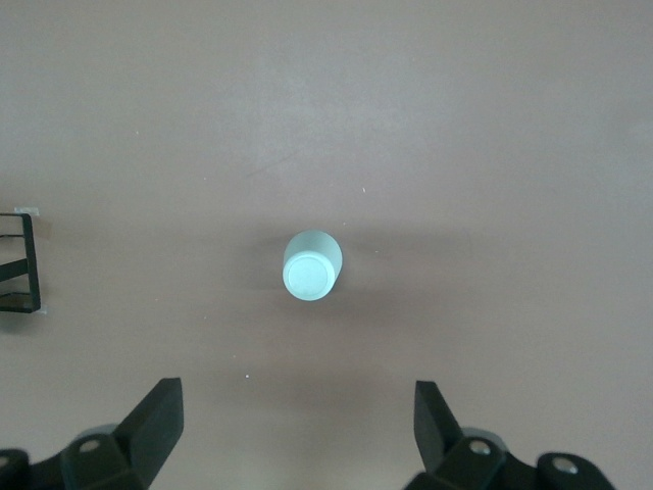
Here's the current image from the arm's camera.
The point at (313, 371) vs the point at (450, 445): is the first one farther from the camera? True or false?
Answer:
true
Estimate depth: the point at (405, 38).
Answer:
45.6 centimeters
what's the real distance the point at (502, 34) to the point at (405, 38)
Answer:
11.2 centimeters
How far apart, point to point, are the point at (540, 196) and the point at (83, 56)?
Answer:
58.1 centimeters
